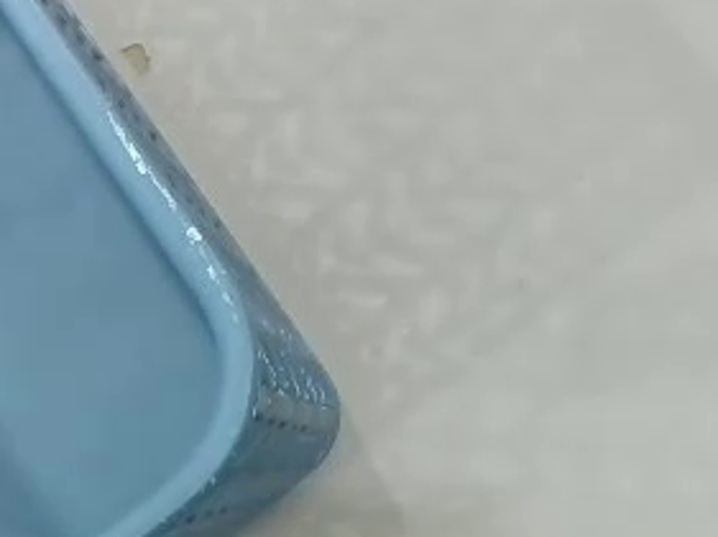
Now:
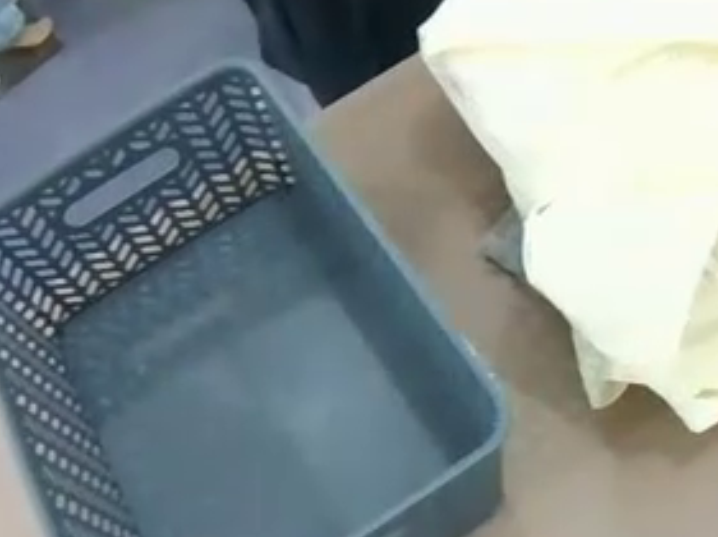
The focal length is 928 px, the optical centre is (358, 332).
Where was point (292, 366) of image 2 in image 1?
out of view
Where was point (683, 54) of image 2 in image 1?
out of view
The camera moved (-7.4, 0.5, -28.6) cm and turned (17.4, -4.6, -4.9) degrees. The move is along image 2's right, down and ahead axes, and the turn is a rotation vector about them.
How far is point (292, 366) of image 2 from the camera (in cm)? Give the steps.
Same point in image 1: out of view, so can't triangulate
Depth by eye: about 58.4 cm
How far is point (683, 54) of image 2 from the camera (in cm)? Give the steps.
Same point in image 1: out of view, so can't triangulate
Depth by eye: about 44.9 cm
